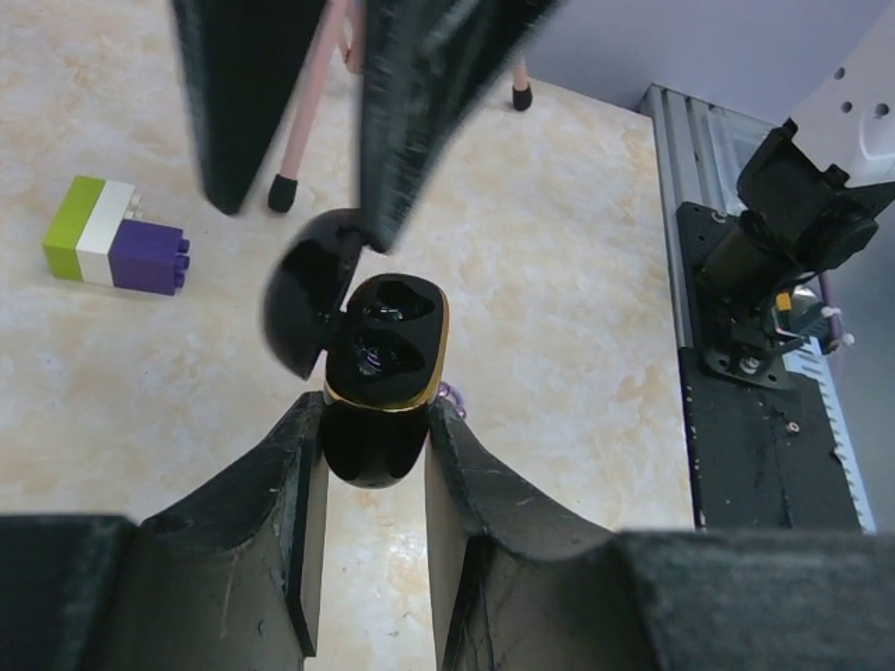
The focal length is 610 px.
Looking at the picture, what's the actual width of the block at x=147, y=255? 48mm.
